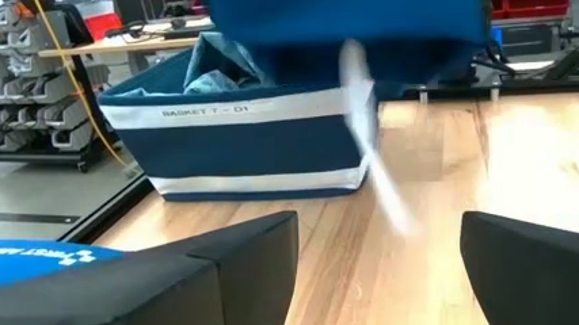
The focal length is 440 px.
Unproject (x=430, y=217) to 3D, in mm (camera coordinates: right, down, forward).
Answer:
(132, 51, 398)

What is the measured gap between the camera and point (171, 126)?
43.5 centimetres

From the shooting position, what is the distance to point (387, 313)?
11.99 inches

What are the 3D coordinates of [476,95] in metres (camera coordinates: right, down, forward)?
(0.291, -0.105, 0.653)

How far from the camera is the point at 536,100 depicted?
0.60m

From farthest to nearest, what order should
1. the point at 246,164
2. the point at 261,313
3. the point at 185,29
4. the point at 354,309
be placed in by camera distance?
1. the point at 185,29
2. the point at 246,164
3. the point at 354,309
4. the point at 261,313

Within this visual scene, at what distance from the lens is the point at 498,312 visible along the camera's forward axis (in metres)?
0.08

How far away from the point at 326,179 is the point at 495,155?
0.656 feet

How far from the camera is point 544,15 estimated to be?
2880 millimetres

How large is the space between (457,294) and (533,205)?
0.452 ft

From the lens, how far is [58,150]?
2651mm

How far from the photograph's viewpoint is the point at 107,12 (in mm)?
2384

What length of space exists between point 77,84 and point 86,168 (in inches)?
18.41

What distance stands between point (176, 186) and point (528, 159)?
38.5 centimetres

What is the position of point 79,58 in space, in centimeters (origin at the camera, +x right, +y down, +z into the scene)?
(-109.1, -54.5, 243.7)

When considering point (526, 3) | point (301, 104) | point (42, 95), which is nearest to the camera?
point (301, 104)

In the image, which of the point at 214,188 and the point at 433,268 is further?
the point at 214,188

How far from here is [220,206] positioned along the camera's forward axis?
18.98 inches

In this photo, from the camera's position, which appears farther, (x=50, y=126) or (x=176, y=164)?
(x=50, y=126)

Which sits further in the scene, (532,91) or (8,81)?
(8,81)

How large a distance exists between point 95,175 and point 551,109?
240.7 cm

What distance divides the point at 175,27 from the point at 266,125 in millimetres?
1958

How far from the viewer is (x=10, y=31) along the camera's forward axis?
239.4 cm
